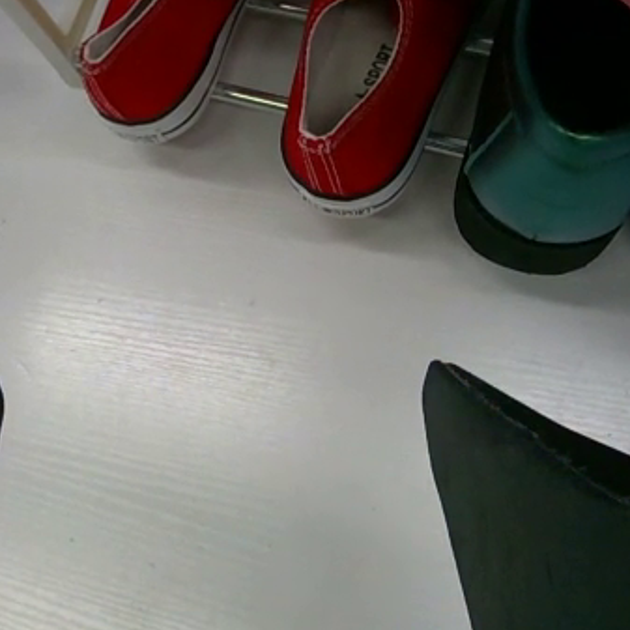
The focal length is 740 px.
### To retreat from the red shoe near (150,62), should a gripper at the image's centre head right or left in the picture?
right

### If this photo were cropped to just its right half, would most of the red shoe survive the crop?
no

